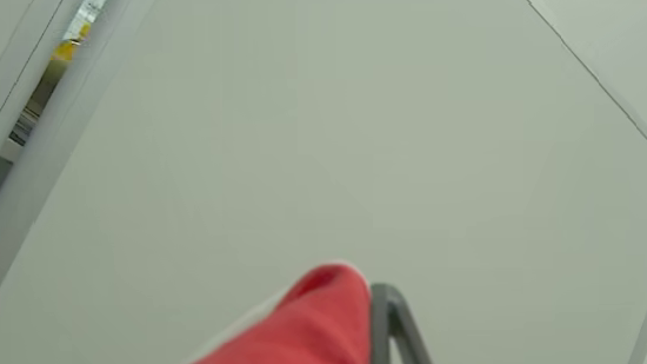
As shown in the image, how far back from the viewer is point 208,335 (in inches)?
22.96

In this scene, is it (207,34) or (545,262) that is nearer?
(207,34)

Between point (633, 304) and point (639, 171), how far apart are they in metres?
0.25

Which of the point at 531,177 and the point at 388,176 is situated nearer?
the point at 388,176

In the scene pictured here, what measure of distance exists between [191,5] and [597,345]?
85.9 cm

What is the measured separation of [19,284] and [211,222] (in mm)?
175

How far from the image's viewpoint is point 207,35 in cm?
56.5

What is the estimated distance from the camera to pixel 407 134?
699 millimetres

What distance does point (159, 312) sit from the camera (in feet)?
1.83

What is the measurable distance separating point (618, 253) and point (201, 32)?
0.80m

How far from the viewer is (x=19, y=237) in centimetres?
49.4

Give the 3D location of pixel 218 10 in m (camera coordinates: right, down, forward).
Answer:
(-0.096, -0.156, 0.569)

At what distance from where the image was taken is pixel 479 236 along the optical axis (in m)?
0.78

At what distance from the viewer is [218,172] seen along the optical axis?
1.905ft

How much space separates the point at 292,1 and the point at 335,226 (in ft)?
0.78

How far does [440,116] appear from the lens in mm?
726

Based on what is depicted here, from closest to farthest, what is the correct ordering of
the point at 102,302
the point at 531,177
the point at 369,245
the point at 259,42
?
the point at 102,302 → the point at 259,42 → the point at 369,245 → the point at 531,177

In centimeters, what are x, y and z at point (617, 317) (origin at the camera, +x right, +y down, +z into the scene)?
(54.1, 24.6, 99.6)

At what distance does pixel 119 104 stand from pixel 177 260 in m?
0.15

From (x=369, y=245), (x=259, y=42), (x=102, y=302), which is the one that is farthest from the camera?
(x=369, y=245)

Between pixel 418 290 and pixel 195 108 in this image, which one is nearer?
pixel 195 108

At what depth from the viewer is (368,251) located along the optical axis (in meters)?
0.69

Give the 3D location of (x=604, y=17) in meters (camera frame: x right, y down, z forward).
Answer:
(0.411, -0.241, 0.852)
